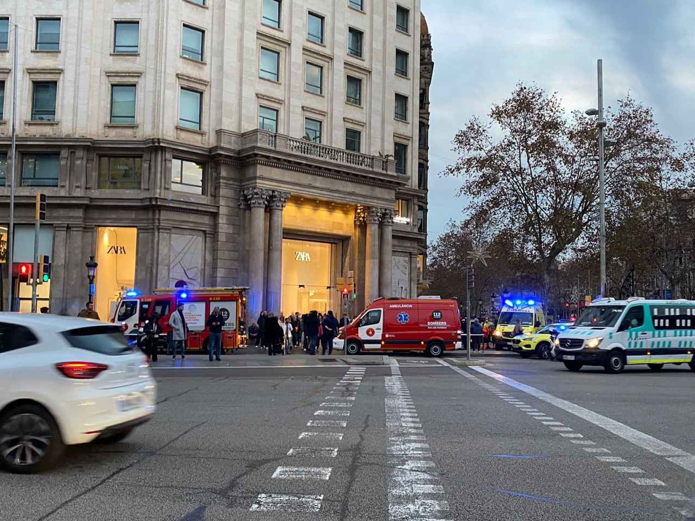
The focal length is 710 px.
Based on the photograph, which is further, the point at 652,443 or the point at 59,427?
the point at 652,443

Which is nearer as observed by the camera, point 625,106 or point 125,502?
point 125,502

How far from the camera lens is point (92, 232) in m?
34.7

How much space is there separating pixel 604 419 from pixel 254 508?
23.0 ft

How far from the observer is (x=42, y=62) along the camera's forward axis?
35260mm

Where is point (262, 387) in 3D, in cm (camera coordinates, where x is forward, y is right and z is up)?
(1531, -183, -273)

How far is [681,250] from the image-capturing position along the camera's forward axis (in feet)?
149

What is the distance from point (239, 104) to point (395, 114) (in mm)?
12561

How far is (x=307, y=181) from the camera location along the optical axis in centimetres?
3764

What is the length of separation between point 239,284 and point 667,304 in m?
21.4

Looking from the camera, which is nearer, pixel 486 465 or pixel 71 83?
pixel 486 465

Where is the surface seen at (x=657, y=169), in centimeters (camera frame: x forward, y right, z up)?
(4164, 1807, 531)

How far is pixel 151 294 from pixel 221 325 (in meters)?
10.3

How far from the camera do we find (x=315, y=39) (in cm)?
4111

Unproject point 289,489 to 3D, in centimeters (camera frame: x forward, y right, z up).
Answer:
(623, -51, -201)

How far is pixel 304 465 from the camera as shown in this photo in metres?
7.23

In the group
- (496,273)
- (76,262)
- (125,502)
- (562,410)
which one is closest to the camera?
(125,502)

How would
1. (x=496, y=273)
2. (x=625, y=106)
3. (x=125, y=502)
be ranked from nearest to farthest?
(x=125, y=502) < (x=625, y=106) < (x=496, y=273)

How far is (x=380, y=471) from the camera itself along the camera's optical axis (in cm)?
700

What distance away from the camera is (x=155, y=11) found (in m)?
35.8

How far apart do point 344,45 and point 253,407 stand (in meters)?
33.9

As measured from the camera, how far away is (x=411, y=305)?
29990mm

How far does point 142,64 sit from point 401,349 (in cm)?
1940
